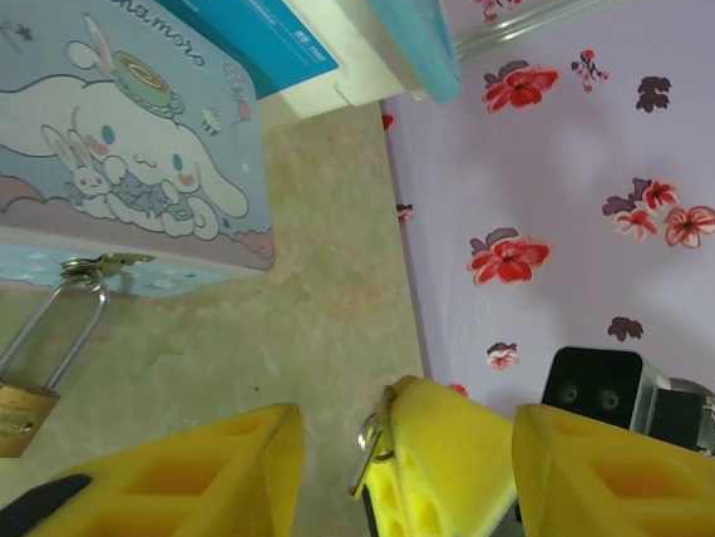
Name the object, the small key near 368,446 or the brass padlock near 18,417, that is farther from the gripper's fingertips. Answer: brass padlock
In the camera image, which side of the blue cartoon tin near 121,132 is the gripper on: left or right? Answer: right
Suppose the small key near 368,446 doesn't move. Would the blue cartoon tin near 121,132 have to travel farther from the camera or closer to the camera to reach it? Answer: closer
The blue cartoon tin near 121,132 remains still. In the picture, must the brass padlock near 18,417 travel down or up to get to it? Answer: up
